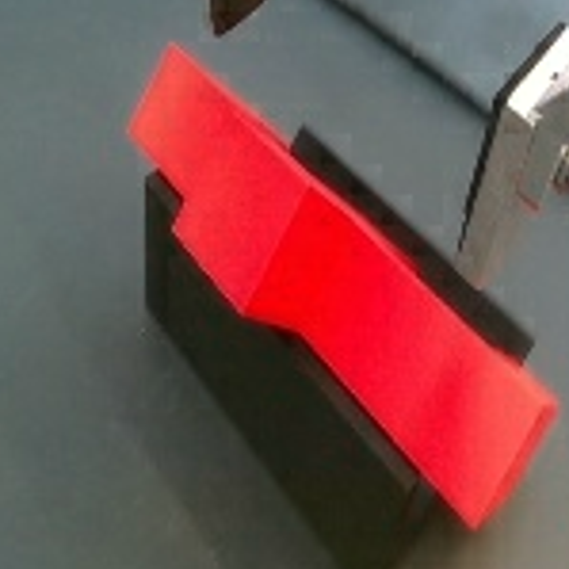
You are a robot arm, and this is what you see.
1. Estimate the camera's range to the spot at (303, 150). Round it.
approximately 10 inches
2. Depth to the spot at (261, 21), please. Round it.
approximately 16 inches
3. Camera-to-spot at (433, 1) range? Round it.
approximately 15 inches
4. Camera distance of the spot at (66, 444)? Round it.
approximately 8 inches
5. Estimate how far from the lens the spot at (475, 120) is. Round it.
approximately 14 inches
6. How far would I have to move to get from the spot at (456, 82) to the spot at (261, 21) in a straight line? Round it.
approximately 5 inches
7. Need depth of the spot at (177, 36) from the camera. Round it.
approximately 15 inches
